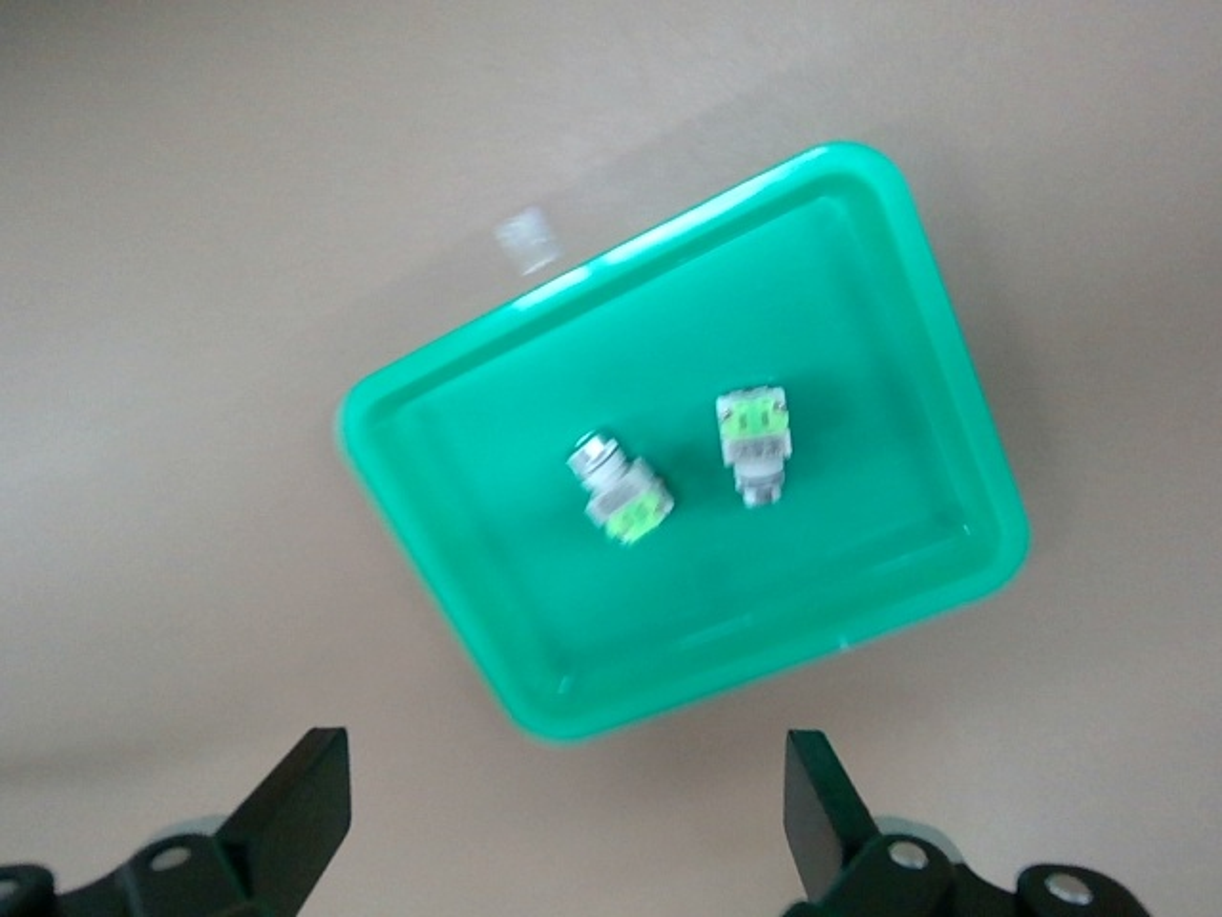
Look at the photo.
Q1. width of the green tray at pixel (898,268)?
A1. 32.3 centimeters

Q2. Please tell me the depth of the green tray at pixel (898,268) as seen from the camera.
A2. 36.7 centimeters

